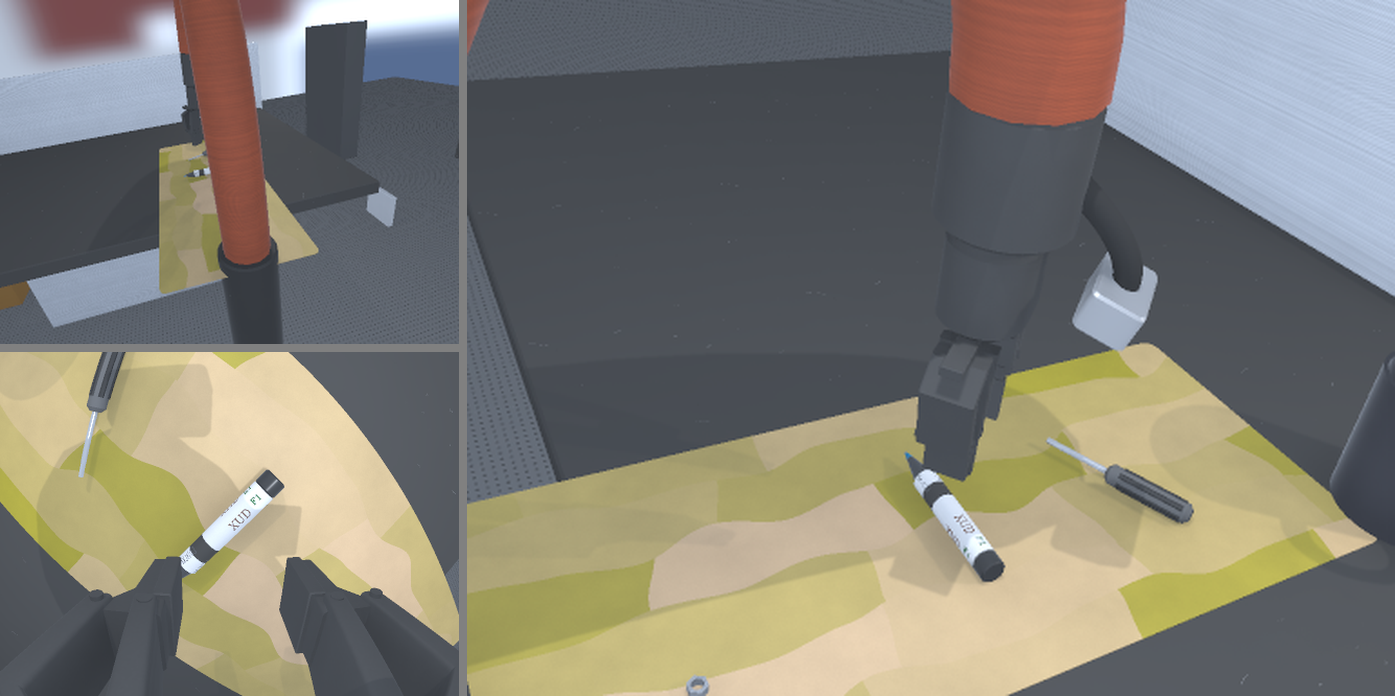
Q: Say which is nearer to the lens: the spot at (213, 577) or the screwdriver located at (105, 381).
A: The screwdriver located at (105, 381).
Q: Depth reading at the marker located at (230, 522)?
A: About 6.3 inches.
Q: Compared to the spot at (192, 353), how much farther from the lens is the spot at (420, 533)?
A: About 1.6 inches.
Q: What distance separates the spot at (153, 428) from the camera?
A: About 6.1 inches.
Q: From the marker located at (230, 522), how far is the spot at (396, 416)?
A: About 5.7 inches.
